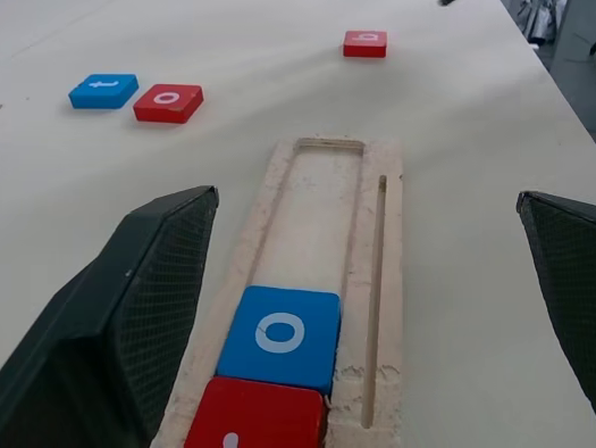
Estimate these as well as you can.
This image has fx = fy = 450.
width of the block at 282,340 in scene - 1.2 inches
